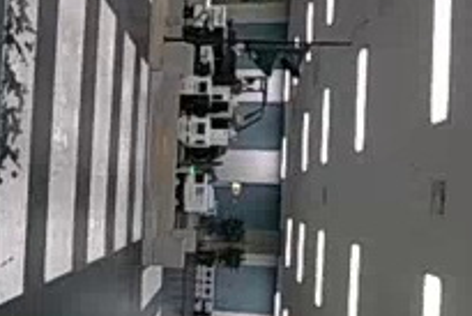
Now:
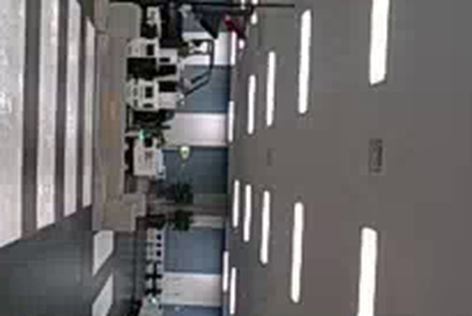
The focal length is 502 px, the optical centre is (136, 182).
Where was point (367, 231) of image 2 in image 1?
[429, 277]
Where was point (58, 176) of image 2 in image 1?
[109, 211]
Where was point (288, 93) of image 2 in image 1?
[344, 131]
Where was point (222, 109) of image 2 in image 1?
[275, 146]
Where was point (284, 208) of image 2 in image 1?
[340, 249]
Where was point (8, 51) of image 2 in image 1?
[65, 90]
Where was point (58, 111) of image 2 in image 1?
[111, 147]
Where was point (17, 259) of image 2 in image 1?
[67, 292]
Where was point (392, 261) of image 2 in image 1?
[459, 311]
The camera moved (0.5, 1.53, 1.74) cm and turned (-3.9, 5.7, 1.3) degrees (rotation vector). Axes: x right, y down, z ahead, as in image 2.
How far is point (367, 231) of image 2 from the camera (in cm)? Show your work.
Same point in image 1: (429, 277)
Lens distortion: small
Without the rotation = (429, 277) rotated by (3.9, -5.7, -1.3) degrees = (365, 232)
Shift in x = 365 − 367 = -2 px, too small to triangulate
Depth by eye ≈ 396.6 cm
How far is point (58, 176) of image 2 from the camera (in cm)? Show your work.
Same point in image 1: (109, 211)
Lens distortion: small
Without the rotation = (109, 211) rotated by (3.9, -5.7, -1.3) degrees = (59, 178)
Shift in y = 178 − 176 = 2 px, too small to triangulate
Depth by eye ≈ 473.6 cm
